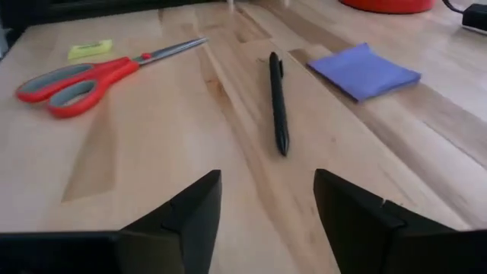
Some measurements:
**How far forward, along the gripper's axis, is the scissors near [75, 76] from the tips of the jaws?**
Close to 139 mm.

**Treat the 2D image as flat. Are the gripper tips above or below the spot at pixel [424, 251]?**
In the 2D image, the gripper tips are above the spot at pixel [424, 251].

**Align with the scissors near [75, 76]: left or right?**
Left, as far as I can tell.

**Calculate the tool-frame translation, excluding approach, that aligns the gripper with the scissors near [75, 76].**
The gripper should go 173 mm left and 29 mm up.

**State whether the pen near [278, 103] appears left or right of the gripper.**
Right, that's it.

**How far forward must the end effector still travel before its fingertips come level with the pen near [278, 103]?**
Approximately 100 mm.

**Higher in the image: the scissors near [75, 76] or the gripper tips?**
The scissors near [75, 76] is higher in the image.

